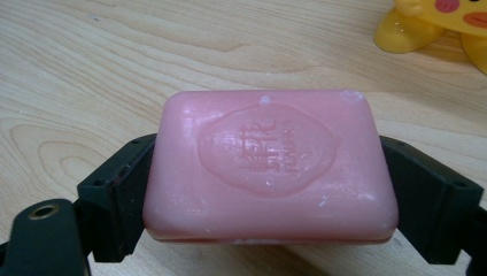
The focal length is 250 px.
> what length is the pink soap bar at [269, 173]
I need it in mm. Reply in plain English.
In real life, the pink soap bar at [269, 173] is about 72mm long.
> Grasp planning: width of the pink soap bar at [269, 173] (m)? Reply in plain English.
A grasp on the pink soap bar at [269, 173] requires a jaw opening of about 0.048m.
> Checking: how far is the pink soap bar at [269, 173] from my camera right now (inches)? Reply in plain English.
The estimated depth of the pink soap bar at [269, 173] from the camera is 2.9in.
